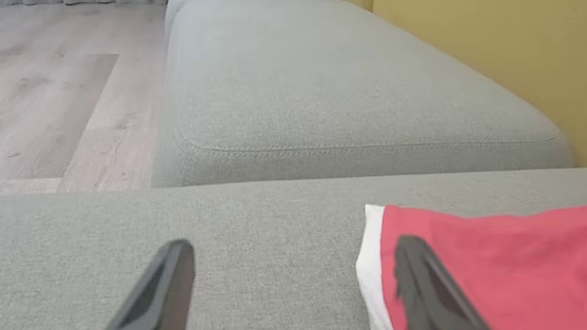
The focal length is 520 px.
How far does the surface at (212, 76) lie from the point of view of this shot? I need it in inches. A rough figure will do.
About 31 in from the camera.

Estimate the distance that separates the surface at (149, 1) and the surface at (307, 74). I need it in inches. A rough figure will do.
Approximately 124 in.

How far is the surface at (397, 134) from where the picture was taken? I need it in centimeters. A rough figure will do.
Maybe 65 cm.

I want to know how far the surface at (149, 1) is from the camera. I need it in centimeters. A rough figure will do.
360 cm, roughly.

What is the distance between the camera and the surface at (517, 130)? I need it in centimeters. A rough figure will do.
70 cm, roughly.

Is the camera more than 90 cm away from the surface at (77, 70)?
yes

